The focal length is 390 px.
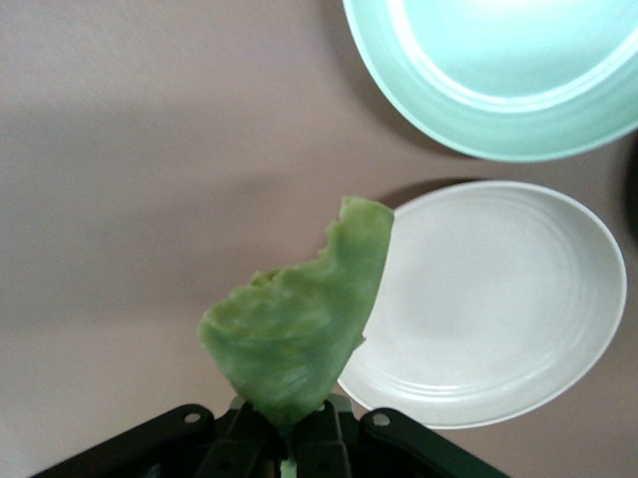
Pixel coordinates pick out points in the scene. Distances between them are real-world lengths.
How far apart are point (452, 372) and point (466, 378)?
1.3cm

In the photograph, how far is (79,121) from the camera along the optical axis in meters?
0.220

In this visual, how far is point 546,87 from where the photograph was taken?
0.207 m

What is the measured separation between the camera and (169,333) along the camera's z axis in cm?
28.5

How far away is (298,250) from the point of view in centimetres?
25.7

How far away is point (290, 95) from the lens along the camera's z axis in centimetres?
21.5

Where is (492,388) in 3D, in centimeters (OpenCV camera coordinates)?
(13.3, 11.3, 29.8)

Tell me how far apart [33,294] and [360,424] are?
0.877 ft

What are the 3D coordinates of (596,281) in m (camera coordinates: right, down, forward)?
(0.178, 0.025, 0.248)

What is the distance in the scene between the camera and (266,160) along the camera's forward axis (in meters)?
0.231

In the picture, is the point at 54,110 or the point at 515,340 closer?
the point at 54,110

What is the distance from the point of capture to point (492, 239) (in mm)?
248

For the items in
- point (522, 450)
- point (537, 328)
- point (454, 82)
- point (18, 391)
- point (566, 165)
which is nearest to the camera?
point (454, 82)

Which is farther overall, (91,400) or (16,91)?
(91,400)

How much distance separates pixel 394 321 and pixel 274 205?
0.118 metres

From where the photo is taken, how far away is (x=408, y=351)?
28.7 cm

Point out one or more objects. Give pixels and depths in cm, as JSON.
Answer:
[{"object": "lettuce", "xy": [299, 334], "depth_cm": 11.3}]

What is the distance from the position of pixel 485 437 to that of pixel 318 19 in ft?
1.144
